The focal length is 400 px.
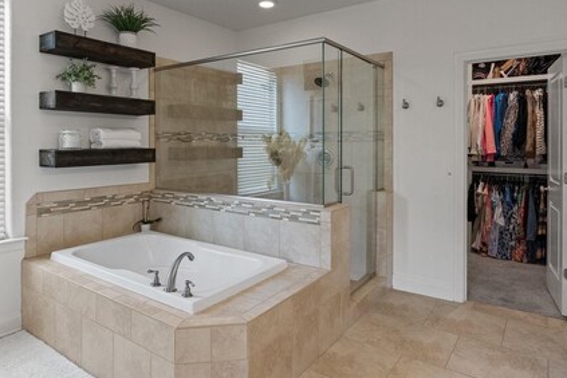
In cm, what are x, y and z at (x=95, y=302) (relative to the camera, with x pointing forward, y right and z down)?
(224, -106, 63)

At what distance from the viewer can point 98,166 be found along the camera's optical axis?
3.21 metres

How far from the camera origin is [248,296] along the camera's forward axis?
2250 mm

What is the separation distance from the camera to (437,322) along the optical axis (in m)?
3.15

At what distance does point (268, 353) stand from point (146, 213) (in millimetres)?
2039

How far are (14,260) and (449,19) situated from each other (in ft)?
12.5

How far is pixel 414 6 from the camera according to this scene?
3403 millimetres

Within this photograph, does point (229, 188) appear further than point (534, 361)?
Yes

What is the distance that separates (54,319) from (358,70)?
9.45 feet

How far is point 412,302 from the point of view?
3.51 meters

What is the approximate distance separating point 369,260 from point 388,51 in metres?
1.87

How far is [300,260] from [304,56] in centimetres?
148

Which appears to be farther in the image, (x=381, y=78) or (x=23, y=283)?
(x=381, y=78)

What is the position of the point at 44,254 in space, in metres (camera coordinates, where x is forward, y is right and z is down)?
(2.88, -1.77, 0.48)

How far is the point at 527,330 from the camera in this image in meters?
3.07

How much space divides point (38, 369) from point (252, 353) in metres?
1.37

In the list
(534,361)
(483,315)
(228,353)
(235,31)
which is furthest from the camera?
(235,31)

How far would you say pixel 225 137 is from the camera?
3394mm

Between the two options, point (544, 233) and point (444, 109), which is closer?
point (444, 109)

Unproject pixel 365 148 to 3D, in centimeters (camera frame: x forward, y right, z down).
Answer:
(347, 69, -36)

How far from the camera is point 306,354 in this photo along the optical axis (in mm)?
2458

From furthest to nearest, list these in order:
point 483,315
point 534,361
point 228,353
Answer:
1. point 483,315
2. point 534,361
3. point 228,353

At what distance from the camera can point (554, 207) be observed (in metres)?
3.50
